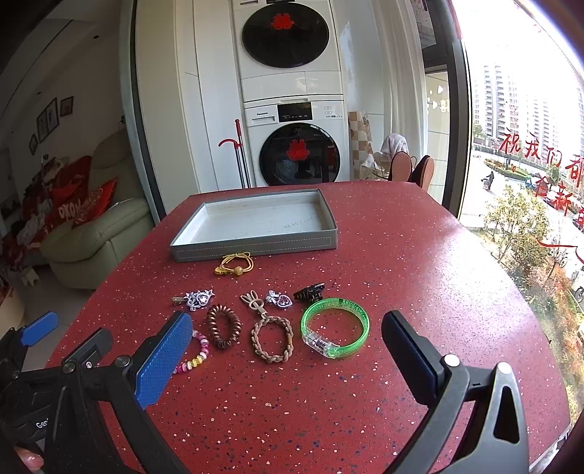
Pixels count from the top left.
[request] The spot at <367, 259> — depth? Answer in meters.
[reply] Roughly 0.333 meters
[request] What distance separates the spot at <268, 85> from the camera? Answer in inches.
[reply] Roughly 41.1 inches
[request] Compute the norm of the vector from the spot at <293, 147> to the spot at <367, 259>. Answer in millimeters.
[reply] Roughly 1116 millimeters
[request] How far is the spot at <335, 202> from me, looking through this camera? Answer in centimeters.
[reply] Roughly 53.2 centimeters
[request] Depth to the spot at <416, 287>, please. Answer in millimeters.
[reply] Roughly 268 millimeters
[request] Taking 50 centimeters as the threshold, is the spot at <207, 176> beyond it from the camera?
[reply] Yes
